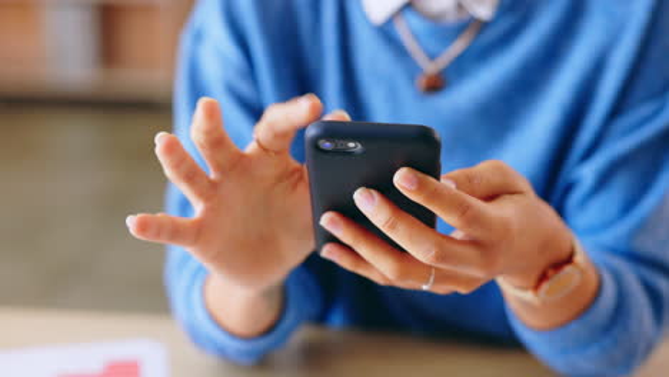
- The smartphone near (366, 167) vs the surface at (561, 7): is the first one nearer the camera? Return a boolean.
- True
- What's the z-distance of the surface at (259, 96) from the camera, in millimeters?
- 788 mm.
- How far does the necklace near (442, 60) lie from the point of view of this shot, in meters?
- 0.779 m.
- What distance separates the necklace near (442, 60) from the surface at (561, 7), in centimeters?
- 8.8 cm.
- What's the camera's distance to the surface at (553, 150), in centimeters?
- 77.1 cm.
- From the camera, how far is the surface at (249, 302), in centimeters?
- 72.8 cm.
